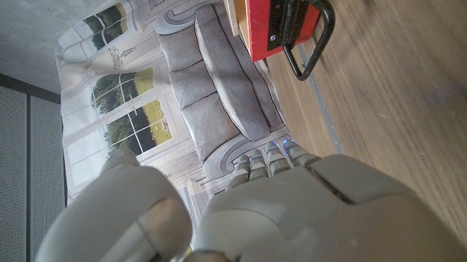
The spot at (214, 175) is 271 mm above the tabletop.
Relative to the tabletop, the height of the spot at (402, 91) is 0 mm.
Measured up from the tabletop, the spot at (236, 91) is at 130 mm.
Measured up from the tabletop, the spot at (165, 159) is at 435 mm.
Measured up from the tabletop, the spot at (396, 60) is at 0 mm.
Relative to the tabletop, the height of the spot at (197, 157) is 315 mm.
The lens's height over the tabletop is 125 mm.
